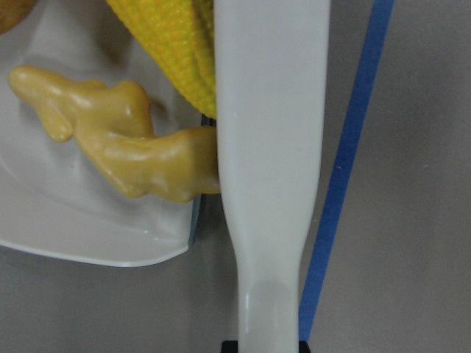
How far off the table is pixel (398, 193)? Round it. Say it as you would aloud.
zero centimetres

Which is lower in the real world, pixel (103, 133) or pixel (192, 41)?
pixel (103, 133)

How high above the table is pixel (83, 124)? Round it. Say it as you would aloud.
three centimetres

